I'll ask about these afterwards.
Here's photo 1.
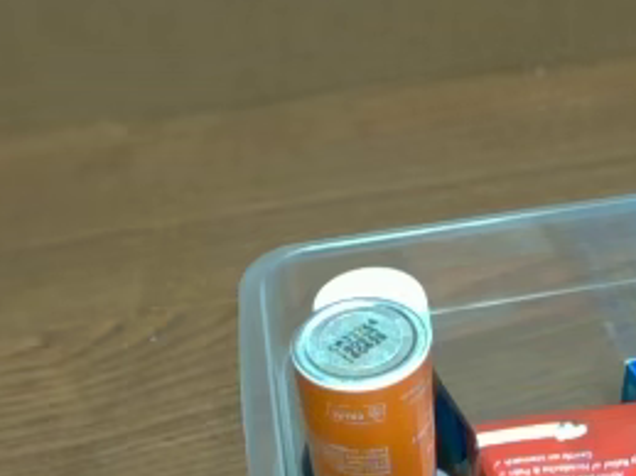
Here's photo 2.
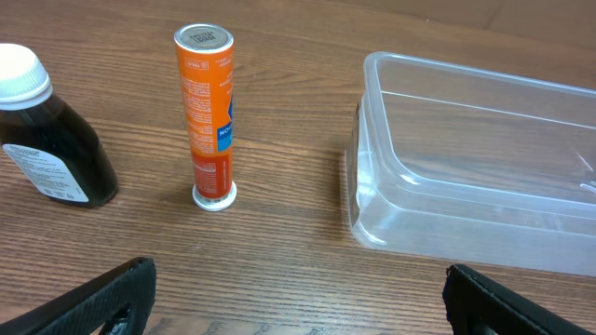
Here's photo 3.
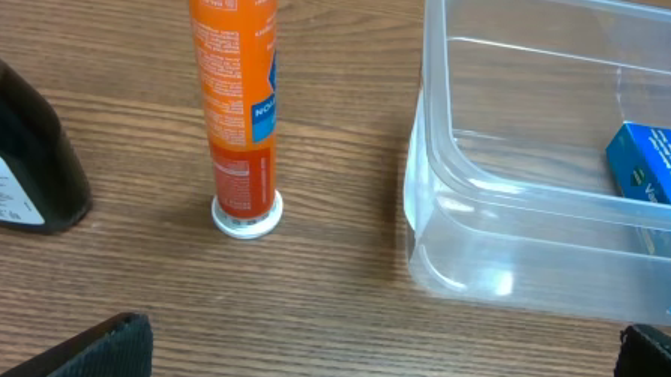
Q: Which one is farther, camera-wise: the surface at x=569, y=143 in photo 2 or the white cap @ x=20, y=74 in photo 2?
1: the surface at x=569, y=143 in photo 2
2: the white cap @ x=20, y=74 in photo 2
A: 1
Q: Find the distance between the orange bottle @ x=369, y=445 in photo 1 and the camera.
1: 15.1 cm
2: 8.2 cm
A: 1
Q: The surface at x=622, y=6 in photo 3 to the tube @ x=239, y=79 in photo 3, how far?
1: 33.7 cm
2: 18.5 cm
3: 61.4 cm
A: 2
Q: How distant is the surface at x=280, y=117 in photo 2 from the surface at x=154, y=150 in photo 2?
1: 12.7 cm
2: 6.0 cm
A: 1
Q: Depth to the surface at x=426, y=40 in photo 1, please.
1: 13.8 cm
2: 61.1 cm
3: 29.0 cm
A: 2
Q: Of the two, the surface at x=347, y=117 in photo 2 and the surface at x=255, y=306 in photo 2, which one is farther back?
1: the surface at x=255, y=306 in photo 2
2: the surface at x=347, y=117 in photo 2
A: 2
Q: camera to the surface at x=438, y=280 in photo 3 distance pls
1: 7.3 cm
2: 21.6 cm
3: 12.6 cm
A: 2
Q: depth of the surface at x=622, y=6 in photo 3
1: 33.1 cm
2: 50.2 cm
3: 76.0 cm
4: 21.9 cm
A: 4
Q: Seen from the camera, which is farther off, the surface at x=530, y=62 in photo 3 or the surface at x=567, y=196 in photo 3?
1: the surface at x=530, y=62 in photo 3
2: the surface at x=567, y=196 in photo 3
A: 1
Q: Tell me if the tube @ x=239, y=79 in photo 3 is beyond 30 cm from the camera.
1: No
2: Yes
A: 1
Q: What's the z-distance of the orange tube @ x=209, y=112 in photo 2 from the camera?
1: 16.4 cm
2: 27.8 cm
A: 1
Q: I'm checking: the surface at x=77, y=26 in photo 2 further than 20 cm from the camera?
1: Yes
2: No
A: 1
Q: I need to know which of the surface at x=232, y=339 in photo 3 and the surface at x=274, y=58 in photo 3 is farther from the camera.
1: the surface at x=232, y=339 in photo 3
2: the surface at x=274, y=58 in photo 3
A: 1
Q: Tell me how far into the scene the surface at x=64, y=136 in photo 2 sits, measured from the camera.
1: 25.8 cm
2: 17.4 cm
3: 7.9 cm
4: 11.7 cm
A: 2
